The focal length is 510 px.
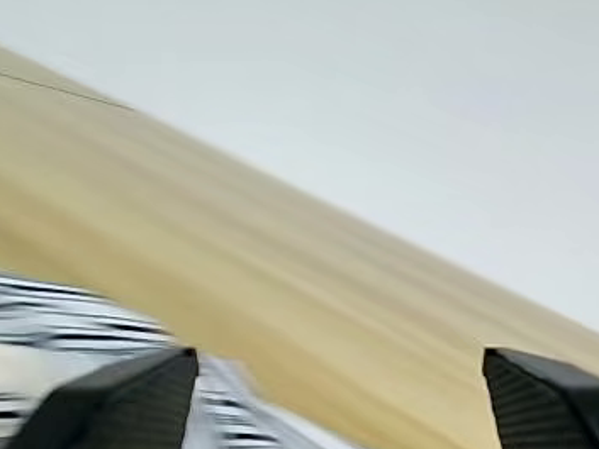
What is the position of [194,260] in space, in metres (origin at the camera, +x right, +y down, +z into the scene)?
(-0.090, 0.031, 0.443)

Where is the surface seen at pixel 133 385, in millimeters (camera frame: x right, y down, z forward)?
(-24, 23, 71)

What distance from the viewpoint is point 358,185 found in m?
0.763

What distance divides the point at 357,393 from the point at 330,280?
0.184m

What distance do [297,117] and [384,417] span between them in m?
0.536

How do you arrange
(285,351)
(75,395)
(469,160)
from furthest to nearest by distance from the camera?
(469,160), (285,351), (75,395)

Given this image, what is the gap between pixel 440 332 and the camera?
0.494m

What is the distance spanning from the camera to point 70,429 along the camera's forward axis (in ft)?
0.193

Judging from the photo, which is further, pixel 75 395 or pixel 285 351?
pixel 285 351

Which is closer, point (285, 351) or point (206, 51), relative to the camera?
point (285, 351)

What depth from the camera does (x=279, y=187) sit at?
77.8cm

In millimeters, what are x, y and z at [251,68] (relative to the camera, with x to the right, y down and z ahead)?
(-68, -216, 789)

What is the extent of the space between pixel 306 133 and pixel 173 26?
24.6 cm

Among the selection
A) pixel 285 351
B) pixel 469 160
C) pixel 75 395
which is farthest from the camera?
pixel 469 160

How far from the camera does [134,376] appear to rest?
0.073 metres

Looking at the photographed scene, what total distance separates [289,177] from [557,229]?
0.373 m

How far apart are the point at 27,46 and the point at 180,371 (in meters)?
0.933

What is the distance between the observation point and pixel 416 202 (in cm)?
73.8

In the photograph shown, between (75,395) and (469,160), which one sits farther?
(469,160)

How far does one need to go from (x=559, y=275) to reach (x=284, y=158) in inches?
16.28

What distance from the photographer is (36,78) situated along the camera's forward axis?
0.808m

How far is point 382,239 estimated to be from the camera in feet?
2.355

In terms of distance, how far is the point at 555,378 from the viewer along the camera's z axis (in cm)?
7.2
